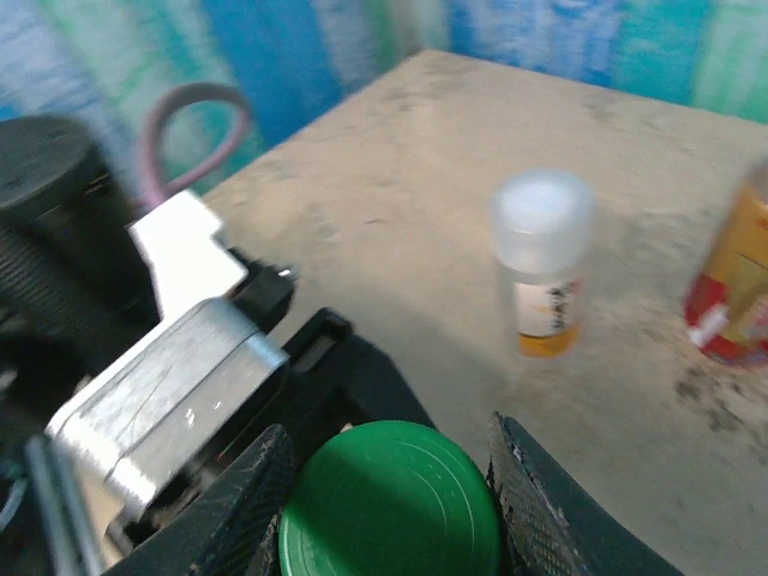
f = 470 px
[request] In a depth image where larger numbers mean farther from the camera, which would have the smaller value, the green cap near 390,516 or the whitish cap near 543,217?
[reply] the green cap
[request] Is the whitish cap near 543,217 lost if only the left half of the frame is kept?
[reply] yes
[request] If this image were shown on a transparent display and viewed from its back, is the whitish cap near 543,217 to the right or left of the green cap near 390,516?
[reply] left
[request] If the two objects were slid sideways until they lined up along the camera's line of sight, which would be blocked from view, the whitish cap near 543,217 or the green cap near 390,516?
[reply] the whitish cap
